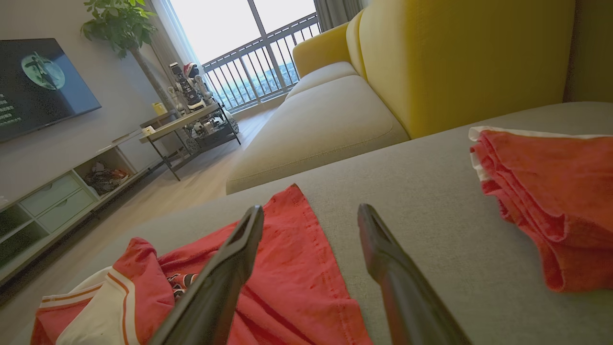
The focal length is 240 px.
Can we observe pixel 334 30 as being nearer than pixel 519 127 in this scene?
No

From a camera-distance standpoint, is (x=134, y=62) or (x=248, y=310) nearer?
(x=248, y=310)

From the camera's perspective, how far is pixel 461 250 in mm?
199

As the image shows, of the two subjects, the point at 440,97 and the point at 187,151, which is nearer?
the point at 440,97

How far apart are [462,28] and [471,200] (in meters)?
0.327

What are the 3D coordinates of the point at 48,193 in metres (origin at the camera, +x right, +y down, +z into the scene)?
(-1.772, 0.155, 1.550)

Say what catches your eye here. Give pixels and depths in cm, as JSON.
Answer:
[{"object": "yellow sofa", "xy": [455, 63], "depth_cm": 42.3}, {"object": "garment", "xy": [287, 268], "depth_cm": 22.7}]

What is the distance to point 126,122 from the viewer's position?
95.76 inches

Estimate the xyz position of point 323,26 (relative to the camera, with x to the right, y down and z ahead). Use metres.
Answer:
(0.197, -1.671, 2.725)

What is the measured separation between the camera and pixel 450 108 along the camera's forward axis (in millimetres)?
465

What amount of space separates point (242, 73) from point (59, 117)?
1.980 meters

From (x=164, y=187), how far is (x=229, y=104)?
1848 millimetres

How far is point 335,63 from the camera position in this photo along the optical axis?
2080 mm

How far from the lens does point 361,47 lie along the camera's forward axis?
1.217 metres

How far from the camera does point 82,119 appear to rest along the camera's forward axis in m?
2.067

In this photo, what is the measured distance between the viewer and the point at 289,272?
0.729 ft

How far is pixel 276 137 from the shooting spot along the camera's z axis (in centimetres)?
79.6

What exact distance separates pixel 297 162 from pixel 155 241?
1.156 feet
